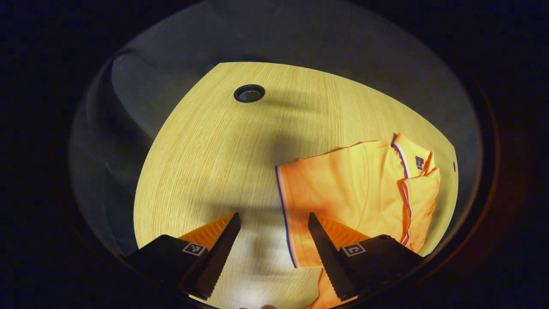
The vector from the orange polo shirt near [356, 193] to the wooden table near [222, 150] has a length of 0.202 metres.
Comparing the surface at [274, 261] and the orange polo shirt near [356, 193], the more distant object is the orange polo shirt near [356, 193].
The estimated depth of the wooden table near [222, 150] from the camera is 0.186 metres.
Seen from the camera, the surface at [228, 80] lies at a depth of 0.250 metres.
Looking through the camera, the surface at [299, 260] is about 0.126 metres away.
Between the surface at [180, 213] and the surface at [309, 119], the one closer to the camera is the surface at [180, 213].
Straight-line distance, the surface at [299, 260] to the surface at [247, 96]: 0.307 metres.
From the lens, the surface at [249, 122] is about 0.204 metres away.
